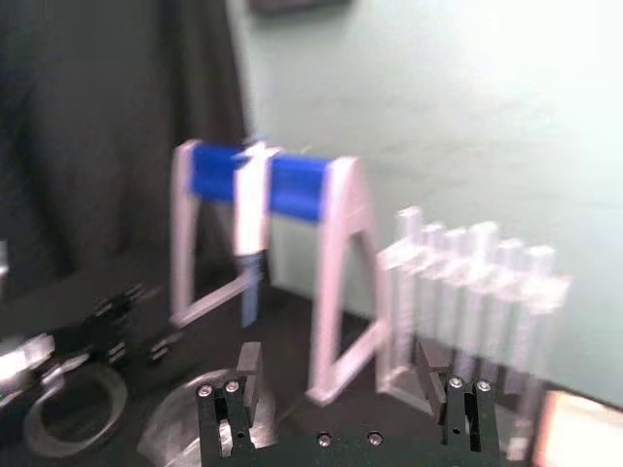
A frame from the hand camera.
Q1. Taking the surface at (343,429) as the closer one, how much farther is the surface at (36,285)?
A) 10.4 cm
B) 18.4 cm
C) 32.5 cm
A1. C)

Q2. The surface at (314,90) closer than 40 cm to the lens?
A) No
B) Yes
A2. A)

Q3. I want the one farther from the camera, the surface at (511,234) or the surface at (533,416).
A) the surface at (511,234)
B) the surface at (533,416)
A3. A)

Q4. Looking at this photo, what's the depth of the surface at (342,411)?
A) 44.3 cm
B) 96.2 cm
C) 208.9 cm
A4. A)

